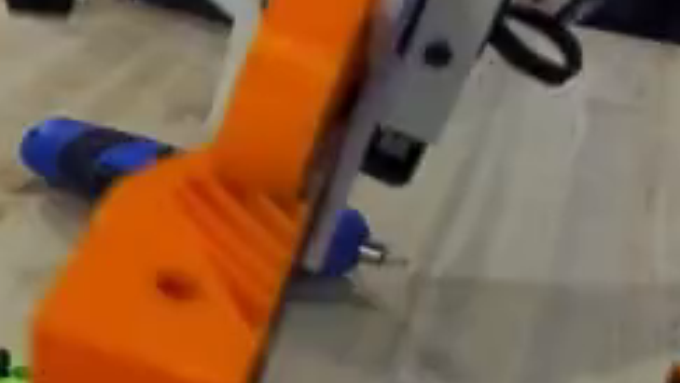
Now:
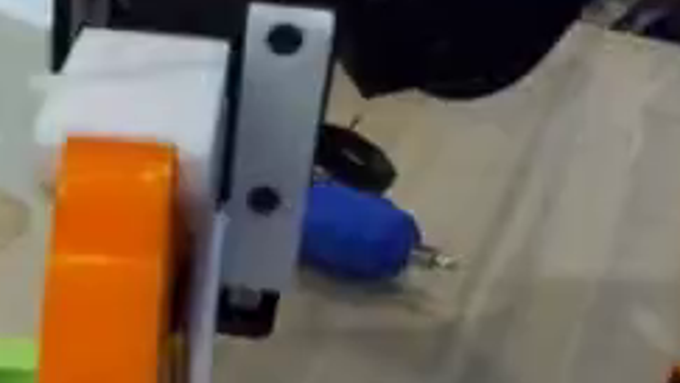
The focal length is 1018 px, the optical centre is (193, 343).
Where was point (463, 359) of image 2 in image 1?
[414, 354]
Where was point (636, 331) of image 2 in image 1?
[585, 320]
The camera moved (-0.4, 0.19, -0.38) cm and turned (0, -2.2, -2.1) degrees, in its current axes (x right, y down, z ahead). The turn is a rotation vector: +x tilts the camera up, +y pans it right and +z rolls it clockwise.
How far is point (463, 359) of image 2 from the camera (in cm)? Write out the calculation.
In image 1: (414, 354)
Lens distortion: small
With the camera's turn undone = (414, 354) rotated by (0, 2.2, 2.1) degrees = (455, 363)
Disparity in x = 455 - 463 = -8 px, too small to triangulate
Estimated depth ≈ 48.6 cm
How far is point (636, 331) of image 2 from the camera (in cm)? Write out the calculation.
In image 1: (585, 320)
Lens distortion: small
With the camera's turn undone = (585, 320) rotated by (0, 2.2, 2.1) degrees = (631, 335)
Disparity in x = 631 - 636 = -5 px, too small to triangulate
Estimated depth ≈ 51.5 cm
